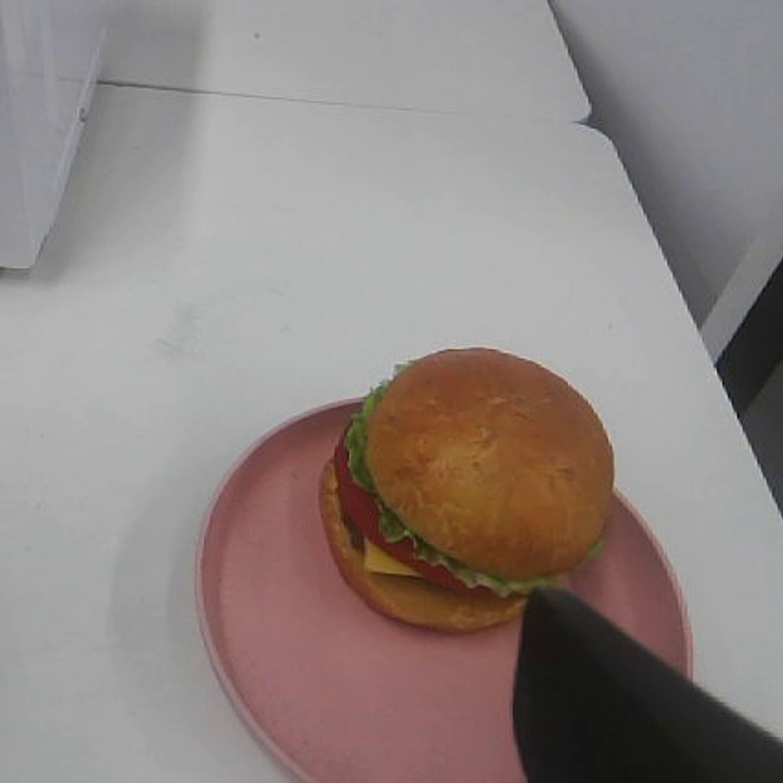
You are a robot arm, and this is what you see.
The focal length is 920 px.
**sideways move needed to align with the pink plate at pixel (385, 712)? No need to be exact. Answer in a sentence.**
I'd say 0.05 meters to the right.

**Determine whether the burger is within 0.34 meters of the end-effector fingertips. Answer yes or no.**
yes

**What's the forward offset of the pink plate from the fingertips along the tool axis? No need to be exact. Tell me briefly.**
Approximately 0.18 meters.

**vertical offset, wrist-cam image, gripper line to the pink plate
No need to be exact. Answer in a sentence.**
The pink plate is 0.16 meters down.

